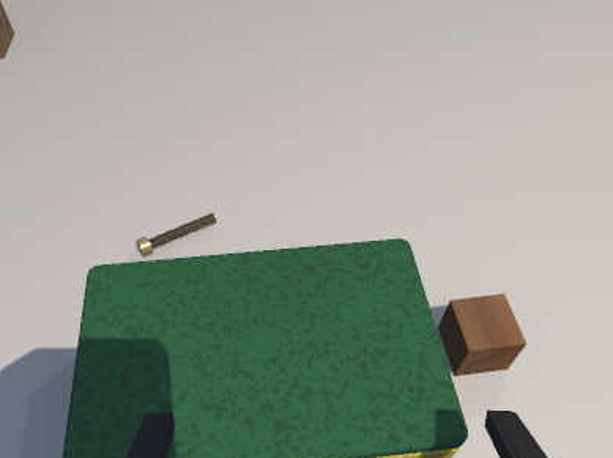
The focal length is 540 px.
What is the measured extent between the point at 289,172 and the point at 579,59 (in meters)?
0.194

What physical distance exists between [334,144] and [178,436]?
6.78 inches

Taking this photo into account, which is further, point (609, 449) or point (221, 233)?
point (221, 233)

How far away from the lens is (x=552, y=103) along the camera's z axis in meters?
0.300

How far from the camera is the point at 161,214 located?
243mm

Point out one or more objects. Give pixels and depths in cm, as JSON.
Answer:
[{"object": "block", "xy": [481, 334], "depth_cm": 18.6}, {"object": "sponge", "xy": [262, 373], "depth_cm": 15.7}, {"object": "bolt", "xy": [174, 233], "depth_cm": 22.9}]

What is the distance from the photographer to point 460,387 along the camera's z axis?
19.5 cm

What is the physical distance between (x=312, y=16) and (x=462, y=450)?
0.903ft

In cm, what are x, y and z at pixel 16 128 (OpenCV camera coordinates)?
(-15.0, -5.2, 27.8)

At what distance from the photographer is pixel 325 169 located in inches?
10.40

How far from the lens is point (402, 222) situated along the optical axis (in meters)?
0.244

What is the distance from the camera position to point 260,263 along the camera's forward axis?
0.597 ft

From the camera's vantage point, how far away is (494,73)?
1.039 ft

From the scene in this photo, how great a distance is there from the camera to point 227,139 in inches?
10.87

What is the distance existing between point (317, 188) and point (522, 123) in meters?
0.118

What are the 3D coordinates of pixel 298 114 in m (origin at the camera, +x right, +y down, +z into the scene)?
(-0.004, -0.061, 0.290)
